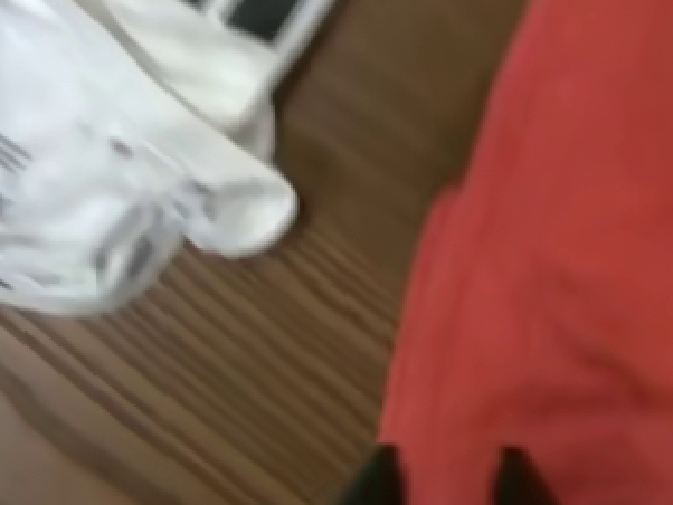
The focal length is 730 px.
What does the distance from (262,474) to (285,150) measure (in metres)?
0.123

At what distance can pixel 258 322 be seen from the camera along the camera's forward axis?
278 mm

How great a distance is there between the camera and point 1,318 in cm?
27.8

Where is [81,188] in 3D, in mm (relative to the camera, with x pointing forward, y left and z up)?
(257, 83, 22)

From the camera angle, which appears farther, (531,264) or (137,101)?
(531,264)

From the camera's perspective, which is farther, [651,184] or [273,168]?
[651,184]

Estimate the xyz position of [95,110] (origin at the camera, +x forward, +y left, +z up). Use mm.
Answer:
(258, 80, 48)

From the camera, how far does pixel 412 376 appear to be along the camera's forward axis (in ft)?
0.918

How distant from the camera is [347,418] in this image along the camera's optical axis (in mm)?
284

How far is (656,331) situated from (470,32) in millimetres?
136

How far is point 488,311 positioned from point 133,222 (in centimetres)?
13.1

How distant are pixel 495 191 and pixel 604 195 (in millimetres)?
43

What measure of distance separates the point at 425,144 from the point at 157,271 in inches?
4.20

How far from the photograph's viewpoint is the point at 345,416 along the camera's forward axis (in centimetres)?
28.4

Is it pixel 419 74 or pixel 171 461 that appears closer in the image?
pixel 419 74

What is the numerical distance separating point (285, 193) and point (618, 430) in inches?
6.24

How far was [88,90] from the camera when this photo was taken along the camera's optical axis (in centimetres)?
25.7

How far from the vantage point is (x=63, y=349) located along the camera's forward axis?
279mm

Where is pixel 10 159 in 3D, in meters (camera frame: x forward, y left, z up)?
(0.262, 0.108, 0.031)

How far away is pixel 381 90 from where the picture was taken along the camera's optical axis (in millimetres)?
264

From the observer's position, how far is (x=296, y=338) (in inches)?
10.98
